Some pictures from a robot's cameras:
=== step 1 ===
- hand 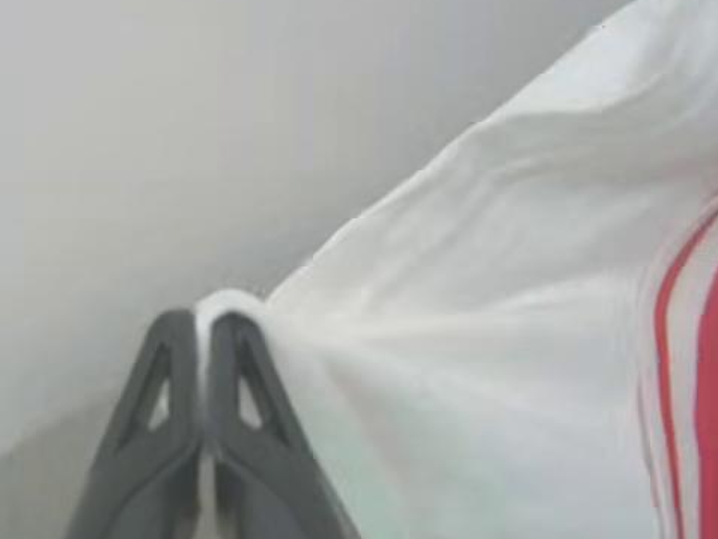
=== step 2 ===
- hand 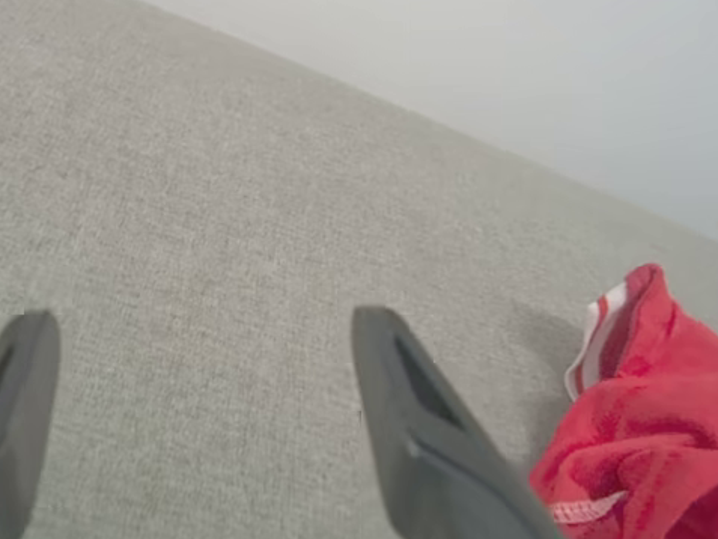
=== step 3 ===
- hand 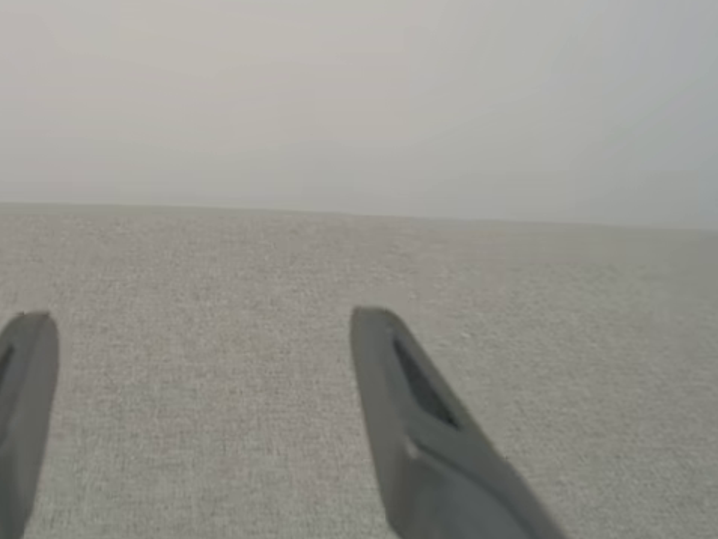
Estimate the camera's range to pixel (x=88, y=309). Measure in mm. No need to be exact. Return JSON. {"result_mm": 363}
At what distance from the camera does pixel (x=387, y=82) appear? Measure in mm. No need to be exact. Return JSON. {"result_mm": 698}
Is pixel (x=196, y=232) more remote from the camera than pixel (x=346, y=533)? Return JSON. {"result": true}
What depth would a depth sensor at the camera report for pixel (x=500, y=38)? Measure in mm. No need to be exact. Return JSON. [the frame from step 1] {"result_mm": 635}
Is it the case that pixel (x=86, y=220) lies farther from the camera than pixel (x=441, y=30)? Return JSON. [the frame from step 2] {"result": false}
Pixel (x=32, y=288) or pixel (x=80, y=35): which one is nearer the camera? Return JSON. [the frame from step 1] {"result": "pixel (x=80, y=35)"}
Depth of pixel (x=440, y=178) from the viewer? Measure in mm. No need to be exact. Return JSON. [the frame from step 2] {"result_mm": 411}
